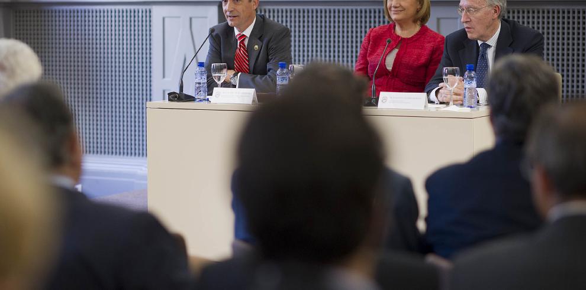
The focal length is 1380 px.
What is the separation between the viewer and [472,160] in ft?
10.6

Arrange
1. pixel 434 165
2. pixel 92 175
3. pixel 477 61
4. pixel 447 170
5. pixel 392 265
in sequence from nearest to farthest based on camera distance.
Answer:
pixel 392 265, pixel 447 170, pixel 434 165, pixel 477 61, pixel 92 175

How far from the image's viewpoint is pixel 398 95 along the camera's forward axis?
20.1ft

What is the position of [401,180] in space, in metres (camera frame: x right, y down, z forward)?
(0.27, 0.09, 3.45)

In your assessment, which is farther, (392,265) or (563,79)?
(563,79)

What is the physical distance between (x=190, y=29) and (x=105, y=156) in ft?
5.58

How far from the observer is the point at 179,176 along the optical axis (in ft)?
22.1

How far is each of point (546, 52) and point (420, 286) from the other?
7583 millimetres

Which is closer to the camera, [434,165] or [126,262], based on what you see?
[126,262]

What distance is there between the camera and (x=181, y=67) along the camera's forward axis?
1091 centimetres

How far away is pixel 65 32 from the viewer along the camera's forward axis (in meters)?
11.8

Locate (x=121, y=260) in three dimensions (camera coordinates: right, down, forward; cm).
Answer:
(-30, 20, 242)

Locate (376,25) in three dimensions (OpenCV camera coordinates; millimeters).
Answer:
(626, -904, 10398)

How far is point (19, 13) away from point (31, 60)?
21.7ft

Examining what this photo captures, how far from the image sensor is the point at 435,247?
3.40 metres

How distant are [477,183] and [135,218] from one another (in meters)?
1.00

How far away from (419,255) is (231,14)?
483 centimetres

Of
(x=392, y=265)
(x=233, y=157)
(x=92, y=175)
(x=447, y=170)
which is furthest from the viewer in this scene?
(x=92, y=175)

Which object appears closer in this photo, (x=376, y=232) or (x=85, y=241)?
(x=376, y=232)

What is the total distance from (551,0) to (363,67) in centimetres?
196

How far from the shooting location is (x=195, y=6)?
35.1ft

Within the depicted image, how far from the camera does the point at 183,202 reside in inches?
264

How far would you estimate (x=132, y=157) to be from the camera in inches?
461
